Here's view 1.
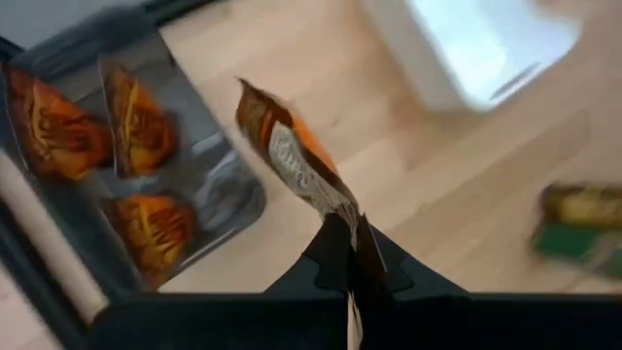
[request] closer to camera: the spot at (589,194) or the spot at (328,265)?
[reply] spot at (328,265)
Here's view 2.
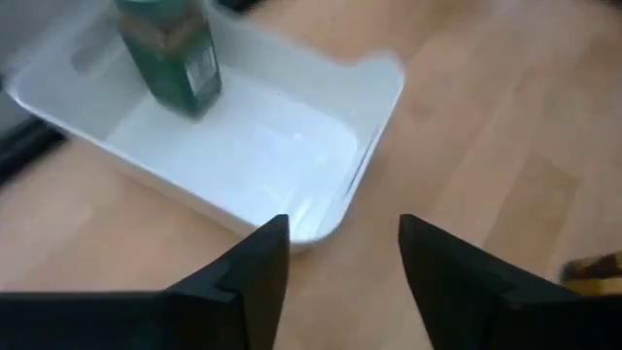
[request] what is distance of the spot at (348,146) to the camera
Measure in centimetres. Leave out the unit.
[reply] 26.2
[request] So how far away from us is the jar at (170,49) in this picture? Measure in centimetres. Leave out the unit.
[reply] 19.5
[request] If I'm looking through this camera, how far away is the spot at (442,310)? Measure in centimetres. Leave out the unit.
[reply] 7.7
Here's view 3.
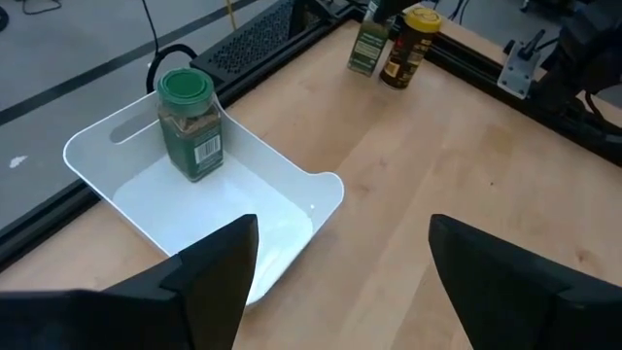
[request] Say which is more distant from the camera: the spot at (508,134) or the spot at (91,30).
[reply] spot at (91,30)
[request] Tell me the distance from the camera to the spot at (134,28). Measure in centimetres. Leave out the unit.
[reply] 171.5
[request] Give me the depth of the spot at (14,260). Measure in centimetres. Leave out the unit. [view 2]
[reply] 20.2
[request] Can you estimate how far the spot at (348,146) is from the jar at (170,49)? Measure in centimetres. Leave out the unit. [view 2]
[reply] 14.6
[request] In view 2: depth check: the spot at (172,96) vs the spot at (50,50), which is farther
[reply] spot at (172,96)
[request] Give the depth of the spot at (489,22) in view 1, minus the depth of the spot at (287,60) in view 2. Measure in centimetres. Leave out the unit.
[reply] 11.2
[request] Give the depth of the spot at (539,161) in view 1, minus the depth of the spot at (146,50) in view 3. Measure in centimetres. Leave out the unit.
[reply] -124.4
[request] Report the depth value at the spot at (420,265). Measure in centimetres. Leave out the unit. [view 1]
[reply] 7.0
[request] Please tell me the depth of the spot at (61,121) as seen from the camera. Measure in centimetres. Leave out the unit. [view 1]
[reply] 24.0
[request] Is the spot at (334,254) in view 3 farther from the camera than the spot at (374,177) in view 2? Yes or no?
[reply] yes
